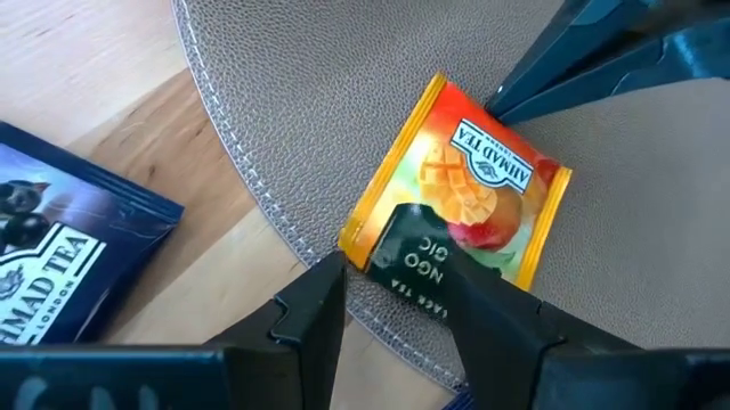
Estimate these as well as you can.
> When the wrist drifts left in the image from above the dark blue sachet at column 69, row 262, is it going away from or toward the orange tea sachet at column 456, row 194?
Away from.
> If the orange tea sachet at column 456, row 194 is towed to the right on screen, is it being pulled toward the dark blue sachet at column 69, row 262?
No.
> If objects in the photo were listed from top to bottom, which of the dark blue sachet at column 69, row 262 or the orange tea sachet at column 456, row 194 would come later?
The dark blue sachet.
